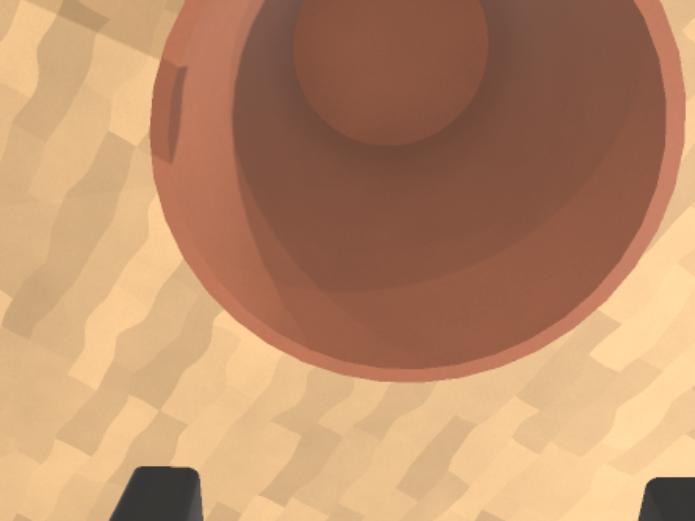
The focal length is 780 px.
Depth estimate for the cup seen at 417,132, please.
Roughly 230 mm.

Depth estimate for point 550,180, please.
Roughly 168 mm.

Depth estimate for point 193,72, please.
Roughly 132 mm.

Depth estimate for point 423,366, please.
Roughly 146 mm.

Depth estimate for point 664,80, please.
Roughly 123 mm.

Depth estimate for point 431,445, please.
Roughly 283 mm.

